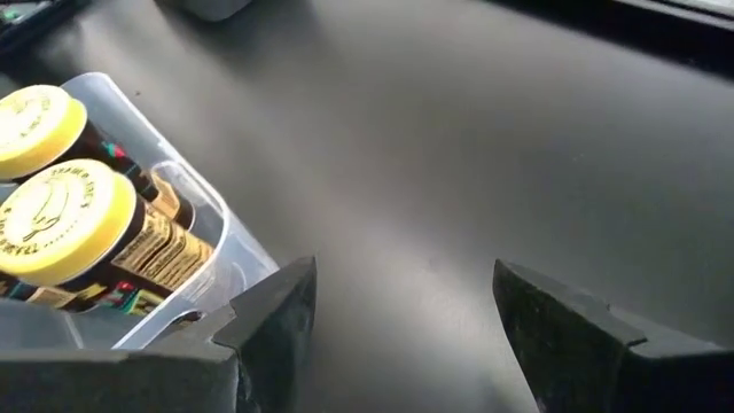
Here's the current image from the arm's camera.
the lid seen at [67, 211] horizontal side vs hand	left
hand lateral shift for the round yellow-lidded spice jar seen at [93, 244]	4.4 in to the left
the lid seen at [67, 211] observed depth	5.3 in
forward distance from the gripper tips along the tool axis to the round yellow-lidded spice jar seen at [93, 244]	1.0 in
